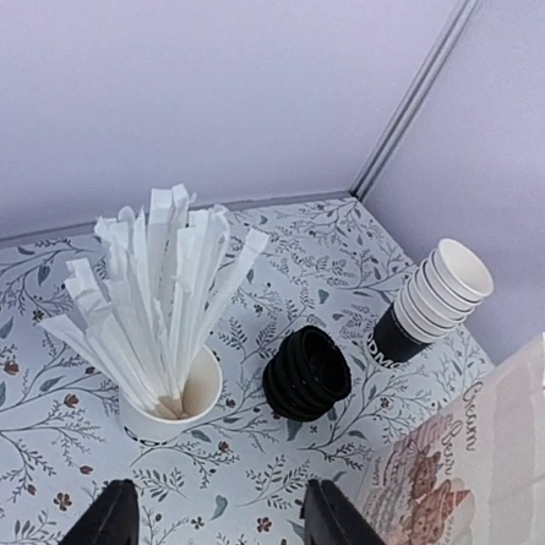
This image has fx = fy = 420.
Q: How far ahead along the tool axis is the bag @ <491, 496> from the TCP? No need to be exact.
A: approx. 7 cm
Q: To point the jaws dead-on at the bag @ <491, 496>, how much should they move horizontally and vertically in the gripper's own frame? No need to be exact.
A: right: 18 cm / down: 13 cm
